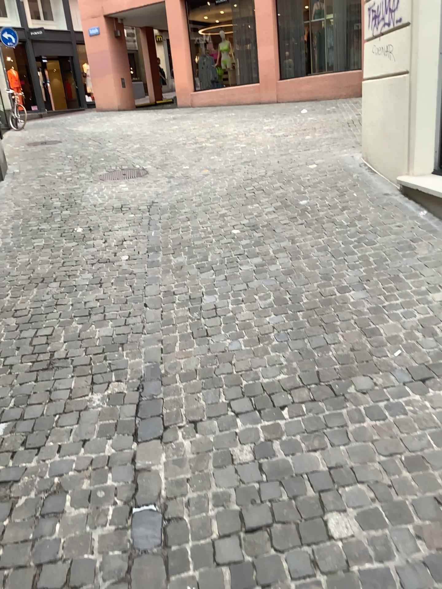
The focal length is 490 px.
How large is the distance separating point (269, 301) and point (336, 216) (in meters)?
1.57

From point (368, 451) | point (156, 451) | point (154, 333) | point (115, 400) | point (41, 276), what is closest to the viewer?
point (368, 451)

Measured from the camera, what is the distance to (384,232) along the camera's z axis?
12.7 ft

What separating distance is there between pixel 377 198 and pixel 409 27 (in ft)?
4.78

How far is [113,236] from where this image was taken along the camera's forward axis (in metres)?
4.77

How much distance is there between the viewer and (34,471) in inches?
80.2

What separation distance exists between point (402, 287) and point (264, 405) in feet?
4.46

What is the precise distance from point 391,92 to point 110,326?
3.40 meters

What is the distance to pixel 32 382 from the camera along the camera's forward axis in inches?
105

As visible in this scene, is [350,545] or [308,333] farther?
[308,333]

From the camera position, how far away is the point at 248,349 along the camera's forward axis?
2.72 metres

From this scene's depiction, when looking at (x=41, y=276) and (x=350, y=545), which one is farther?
(x=41, y=276)

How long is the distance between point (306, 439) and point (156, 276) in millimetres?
2055

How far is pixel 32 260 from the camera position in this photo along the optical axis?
14.3ft

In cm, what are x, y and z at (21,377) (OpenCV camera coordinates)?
(-110, 49, 270)

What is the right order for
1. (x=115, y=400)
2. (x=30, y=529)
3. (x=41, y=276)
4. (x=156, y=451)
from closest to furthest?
(x=30, y=529), (x=156, y=451), (x=115, y=400), (x=41, y=276)

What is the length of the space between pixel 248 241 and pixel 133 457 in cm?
240

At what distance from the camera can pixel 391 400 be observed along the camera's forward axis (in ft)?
7.19

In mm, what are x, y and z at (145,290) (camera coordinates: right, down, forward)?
(-550, 14, 3592)

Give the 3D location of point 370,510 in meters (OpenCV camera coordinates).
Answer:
(0.52, 0.78, 1.71)

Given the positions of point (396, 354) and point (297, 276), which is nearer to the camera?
point (396, 354)

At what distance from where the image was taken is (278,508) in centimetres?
175

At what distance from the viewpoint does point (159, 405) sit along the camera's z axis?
7.83 ft
